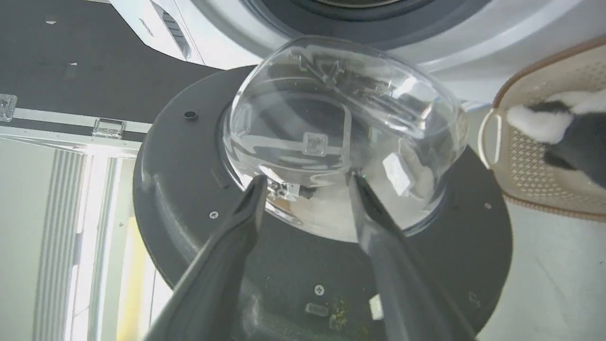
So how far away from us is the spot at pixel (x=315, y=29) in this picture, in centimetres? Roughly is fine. Approximately 45 centimeters.
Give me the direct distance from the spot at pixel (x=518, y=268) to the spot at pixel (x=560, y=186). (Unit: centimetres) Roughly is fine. About 20 centimeters apart.
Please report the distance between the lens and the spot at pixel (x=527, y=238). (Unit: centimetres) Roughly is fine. Depth: 47 centimeters.
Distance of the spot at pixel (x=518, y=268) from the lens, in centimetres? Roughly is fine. 48 centimeters or so.
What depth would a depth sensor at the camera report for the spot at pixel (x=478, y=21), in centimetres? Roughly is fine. Its depth is about 30 centimeters.
